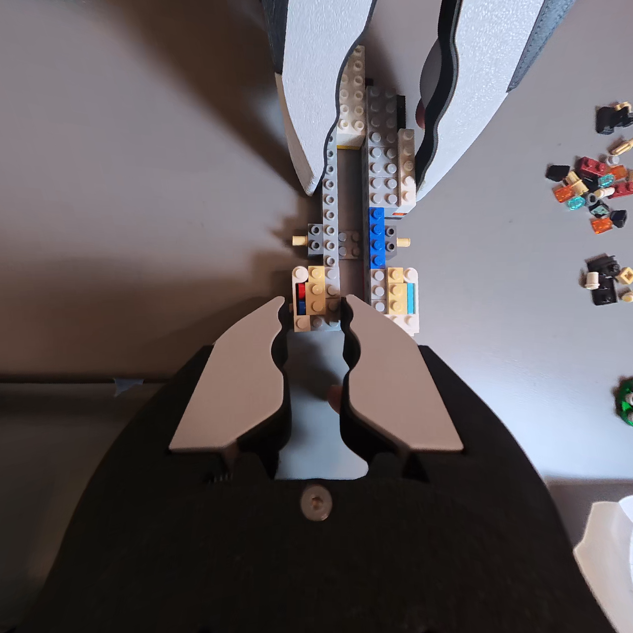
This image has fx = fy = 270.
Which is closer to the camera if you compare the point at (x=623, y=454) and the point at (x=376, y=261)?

The point at (x=376, y=261).

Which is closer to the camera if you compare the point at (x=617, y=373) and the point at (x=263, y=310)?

The point at (x=263, y=310).

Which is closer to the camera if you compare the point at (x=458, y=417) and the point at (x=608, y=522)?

The point at (x=458, y=417).

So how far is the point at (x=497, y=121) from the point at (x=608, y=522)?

23.8 centimetres.

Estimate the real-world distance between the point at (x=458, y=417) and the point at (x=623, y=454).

19.4 centimetres.

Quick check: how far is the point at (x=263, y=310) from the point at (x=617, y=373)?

22.3 centimetres.

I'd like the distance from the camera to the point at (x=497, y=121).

16.4 centimetres.

